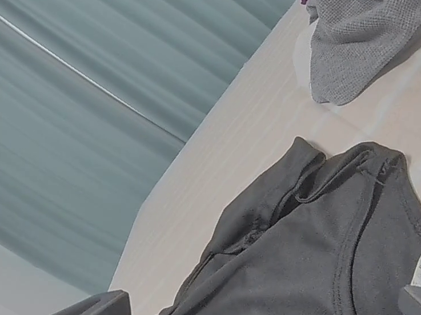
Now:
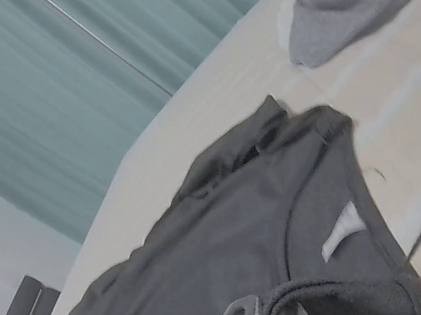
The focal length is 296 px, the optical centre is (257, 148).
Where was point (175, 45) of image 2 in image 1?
[183, 94]
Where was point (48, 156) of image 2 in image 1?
[63, 210]
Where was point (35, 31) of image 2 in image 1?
[45, 87]
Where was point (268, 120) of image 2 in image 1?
[305, 165]
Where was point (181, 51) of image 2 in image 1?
[192, 99]
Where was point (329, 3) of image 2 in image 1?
[352, 35]
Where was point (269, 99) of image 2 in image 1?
[299, 141]
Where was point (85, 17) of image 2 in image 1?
[94, 71]
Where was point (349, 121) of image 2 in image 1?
[402, 158]
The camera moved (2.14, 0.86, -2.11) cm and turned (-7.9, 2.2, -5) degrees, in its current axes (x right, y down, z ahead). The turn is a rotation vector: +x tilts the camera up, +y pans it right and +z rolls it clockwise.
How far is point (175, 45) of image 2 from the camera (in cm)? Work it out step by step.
In image 1: (183, 94)
Lens distortion: too large to triangulate
Depth ≈ 150.8 cm
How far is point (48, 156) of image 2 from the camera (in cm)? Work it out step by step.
In image 1: (63, 210)
Lens distortion: too large to triangulate
Depth ≈ 179.0 cm
